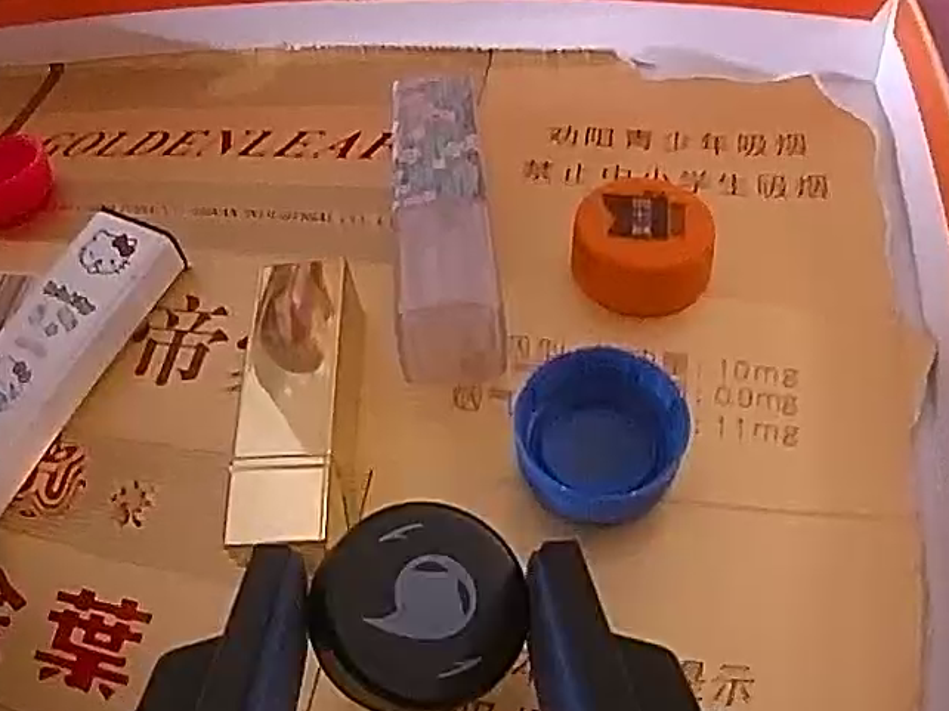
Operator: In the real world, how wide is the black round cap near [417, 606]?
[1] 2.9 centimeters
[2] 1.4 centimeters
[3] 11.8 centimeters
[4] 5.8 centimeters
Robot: [1] 2.9 centimeters
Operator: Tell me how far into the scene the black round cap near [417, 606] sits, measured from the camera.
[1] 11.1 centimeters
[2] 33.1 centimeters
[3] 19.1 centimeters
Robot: [1] 11.1 centimeters
